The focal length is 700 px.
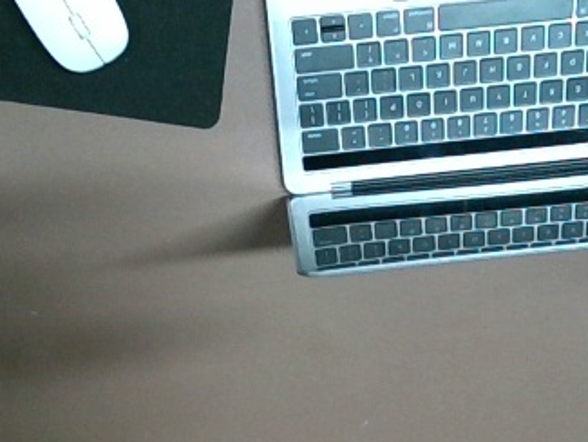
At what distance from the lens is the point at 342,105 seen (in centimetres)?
50.1

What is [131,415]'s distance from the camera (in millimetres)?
558

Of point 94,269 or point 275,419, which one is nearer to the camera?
point 94,269

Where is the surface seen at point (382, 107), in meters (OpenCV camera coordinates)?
(0.062, -0.078, 0.503)

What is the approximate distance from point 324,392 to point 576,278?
8.56 inches

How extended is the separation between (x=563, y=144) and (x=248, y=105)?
0.228 metres

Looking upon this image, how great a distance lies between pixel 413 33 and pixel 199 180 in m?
0.179

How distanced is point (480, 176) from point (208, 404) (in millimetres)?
276

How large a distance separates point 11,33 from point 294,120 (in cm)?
19.8

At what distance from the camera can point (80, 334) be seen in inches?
21.18

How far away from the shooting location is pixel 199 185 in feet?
1.691

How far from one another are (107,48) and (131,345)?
221mm

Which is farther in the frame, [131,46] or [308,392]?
[308,392]

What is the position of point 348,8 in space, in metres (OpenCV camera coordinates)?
(0.036, -0.140, 0.485)

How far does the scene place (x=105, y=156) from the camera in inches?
19.94

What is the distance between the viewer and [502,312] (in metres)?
0.553

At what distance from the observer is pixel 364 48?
19.36 inches

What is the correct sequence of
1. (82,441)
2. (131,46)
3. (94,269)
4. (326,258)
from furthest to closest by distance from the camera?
(82,441) > (94,269) > (131,46) > (326,258)

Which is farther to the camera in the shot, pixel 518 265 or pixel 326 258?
pixel 518 265

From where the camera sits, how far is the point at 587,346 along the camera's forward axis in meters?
0.564

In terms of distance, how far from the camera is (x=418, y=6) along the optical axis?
0.488 meters

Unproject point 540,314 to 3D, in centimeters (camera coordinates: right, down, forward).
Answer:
(19.6, 7.5, 55.5)

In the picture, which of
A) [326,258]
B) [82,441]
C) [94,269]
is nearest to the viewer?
[326,258]
